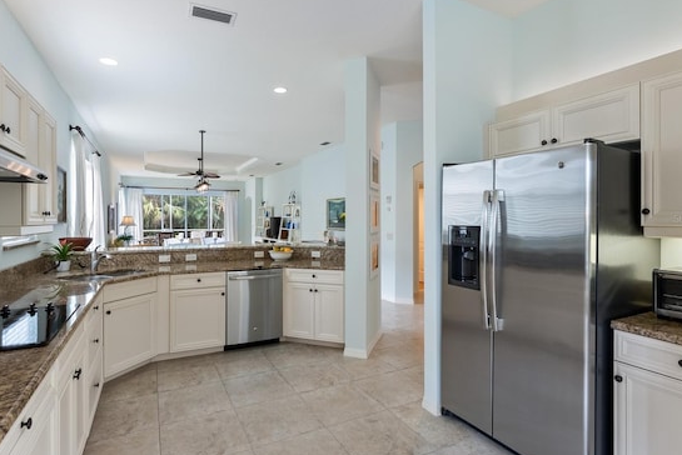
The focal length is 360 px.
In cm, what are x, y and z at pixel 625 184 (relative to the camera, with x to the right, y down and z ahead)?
(146, -23, 195)

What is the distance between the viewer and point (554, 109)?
2.38 m

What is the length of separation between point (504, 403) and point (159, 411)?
228 cm

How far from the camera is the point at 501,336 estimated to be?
2.17 metres

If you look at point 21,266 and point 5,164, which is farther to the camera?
point 21,266

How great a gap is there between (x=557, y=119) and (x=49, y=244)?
445 cm

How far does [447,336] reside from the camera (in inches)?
98.6

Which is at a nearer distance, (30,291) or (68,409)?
(68,409)

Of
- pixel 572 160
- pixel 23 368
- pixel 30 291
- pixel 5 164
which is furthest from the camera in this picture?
pixel 30 291

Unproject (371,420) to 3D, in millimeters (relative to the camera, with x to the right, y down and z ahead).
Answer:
(194, 1313, 2505)

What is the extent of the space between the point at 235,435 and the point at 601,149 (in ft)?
8.55

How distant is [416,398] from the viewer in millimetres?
2831

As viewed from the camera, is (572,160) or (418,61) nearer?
(572,160)

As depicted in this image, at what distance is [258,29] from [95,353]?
266 centimetres

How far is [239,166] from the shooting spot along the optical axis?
32.4ft

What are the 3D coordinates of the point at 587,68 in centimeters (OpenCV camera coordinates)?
(166, -108, 253)

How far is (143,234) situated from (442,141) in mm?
10986

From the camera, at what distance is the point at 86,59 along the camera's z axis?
3.09 m

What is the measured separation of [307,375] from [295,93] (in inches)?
121

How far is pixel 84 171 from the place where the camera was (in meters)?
4.77

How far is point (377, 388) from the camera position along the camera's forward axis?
2.98 meters

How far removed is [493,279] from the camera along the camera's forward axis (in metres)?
2.17

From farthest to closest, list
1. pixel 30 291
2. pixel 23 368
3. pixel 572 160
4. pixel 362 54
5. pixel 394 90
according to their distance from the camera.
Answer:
pixel 394 90
pixel 362 54
pixel 30 291
pixel 572 160
pixel 23 368
